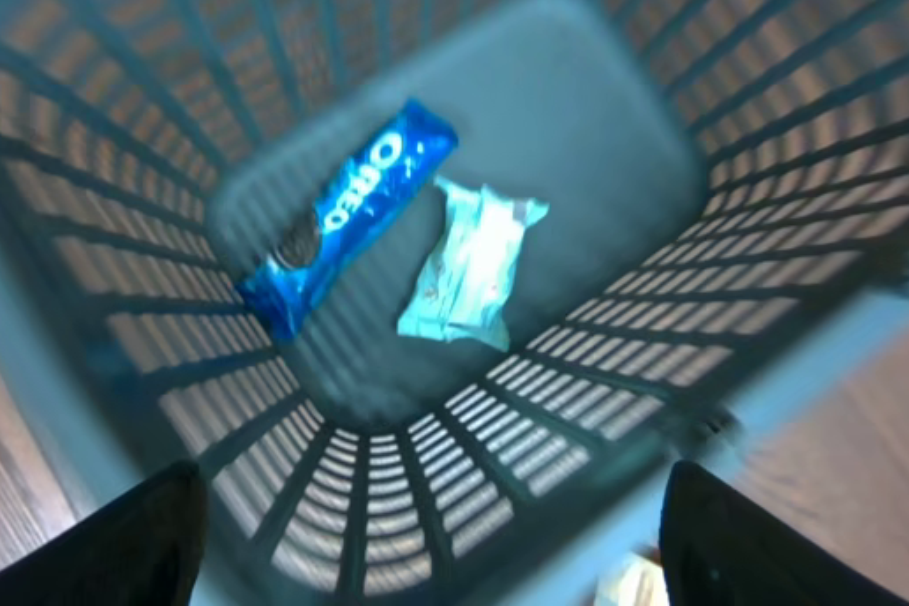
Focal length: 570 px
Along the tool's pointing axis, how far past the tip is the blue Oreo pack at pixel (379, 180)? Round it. 33 centimetres
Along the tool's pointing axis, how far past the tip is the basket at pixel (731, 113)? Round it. 35 centimetres
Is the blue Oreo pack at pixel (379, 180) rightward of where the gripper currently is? Nope
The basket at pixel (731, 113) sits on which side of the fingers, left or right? Right
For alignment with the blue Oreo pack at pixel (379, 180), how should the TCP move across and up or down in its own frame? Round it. 3 centimetres to the left and 4 centimetres down
